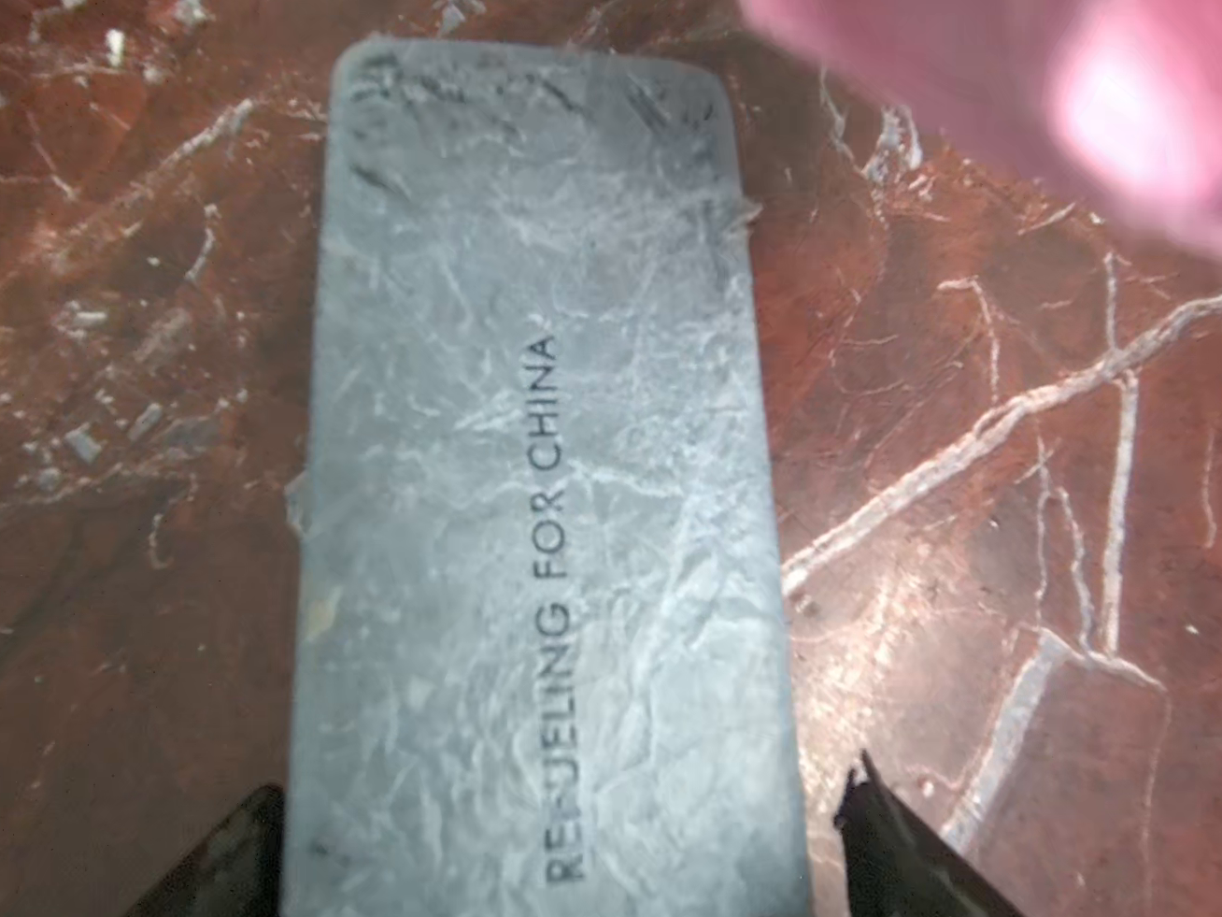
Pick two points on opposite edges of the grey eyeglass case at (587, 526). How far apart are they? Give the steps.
True span ≈ 6.6 cm
Edges: (295, 526), (776, 526)
Apparent span = 776 - 295 = 481 px
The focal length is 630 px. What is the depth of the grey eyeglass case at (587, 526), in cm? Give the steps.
Depth = focal length · true span / apparent span = 630 · 6.6 / 481 = 8.6 cm
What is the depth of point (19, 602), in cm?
11.5
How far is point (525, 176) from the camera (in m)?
0.098
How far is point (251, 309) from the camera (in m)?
0.126
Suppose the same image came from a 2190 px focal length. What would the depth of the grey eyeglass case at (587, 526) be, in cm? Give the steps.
Depth = focal length · true span / apparent span = 2190 · 6.6 / 481 = 30.0 cm
